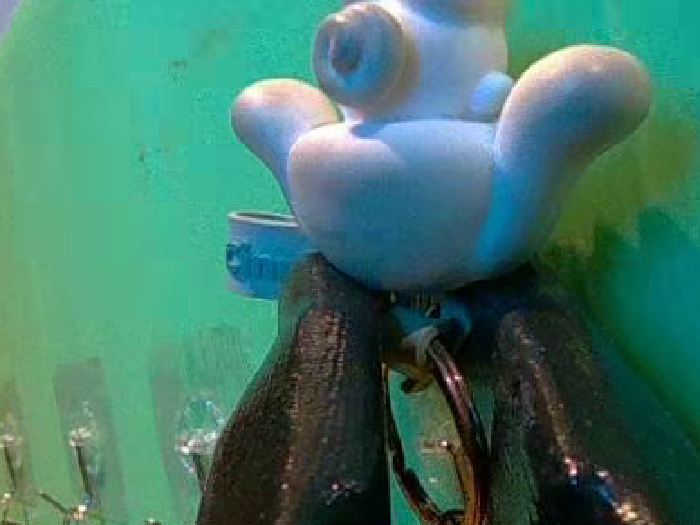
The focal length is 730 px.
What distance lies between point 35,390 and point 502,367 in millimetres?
261

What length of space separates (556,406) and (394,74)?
0.135 feet

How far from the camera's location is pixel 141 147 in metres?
0.19

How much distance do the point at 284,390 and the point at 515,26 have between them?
61 mm

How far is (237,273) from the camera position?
128 mm

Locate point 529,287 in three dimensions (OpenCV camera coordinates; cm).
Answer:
(2.1, 0.3, 8.5)

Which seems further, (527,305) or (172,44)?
(172,44)

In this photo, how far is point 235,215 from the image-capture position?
0.13 meters

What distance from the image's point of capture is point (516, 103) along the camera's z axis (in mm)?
78

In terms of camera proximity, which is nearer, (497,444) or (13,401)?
(497,444)

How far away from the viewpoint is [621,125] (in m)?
0.07

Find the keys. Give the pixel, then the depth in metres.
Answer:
[455, 522], 0.095 metres

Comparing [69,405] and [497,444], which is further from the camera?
[69,405]

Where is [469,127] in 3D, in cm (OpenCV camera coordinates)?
(1.4, -1.6, 8.4)

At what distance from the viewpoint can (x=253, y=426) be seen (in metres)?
0.07

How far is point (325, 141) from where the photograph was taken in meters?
0.09

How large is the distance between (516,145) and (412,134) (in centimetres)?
1.2

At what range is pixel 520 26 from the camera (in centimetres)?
9.9
